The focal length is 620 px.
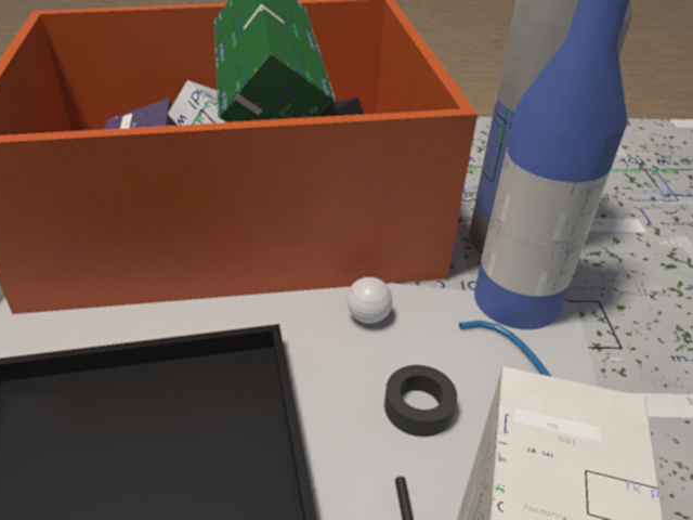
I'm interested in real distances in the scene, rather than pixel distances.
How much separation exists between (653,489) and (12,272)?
0.483 meters

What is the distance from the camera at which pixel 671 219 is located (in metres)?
0.691

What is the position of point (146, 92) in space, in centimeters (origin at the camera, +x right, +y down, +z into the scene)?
(-23.8, -20.0, 72.5)

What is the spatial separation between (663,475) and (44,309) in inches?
20.05

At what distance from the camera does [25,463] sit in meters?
0.421

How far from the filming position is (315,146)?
1.583 feet

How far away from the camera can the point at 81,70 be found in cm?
69.5

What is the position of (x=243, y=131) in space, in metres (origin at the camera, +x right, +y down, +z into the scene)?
(-0.078, -0.097, 0.463)

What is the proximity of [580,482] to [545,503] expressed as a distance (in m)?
0.019

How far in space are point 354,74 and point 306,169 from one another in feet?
1.010

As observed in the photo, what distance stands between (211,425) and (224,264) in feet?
0.483

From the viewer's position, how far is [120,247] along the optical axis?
51.0 cm

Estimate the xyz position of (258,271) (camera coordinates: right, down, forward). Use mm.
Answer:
(-80, 10, 552)

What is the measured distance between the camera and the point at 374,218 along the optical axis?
0.537 metres

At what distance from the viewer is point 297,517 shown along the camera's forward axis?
40.3 cm

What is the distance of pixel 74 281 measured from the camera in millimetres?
524

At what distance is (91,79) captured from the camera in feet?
2.306

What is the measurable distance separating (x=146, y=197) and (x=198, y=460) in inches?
8.12
